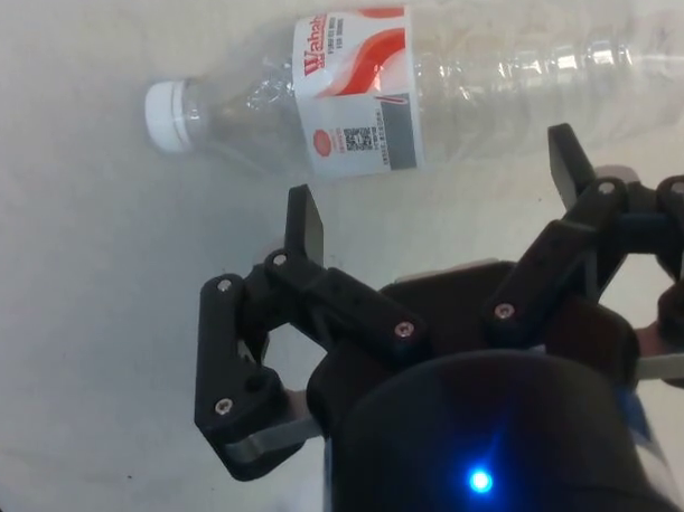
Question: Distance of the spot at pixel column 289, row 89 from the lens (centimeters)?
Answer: 27.8 cm

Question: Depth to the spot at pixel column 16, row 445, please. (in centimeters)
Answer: 51.3 cm

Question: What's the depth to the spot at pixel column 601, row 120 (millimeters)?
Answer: 276 mm

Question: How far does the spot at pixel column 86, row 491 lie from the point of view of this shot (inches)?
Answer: 21.8 in

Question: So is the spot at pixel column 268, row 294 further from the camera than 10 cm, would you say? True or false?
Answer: true

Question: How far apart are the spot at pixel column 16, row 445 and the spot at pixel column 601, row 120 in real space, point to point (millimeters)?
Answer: 465 mm

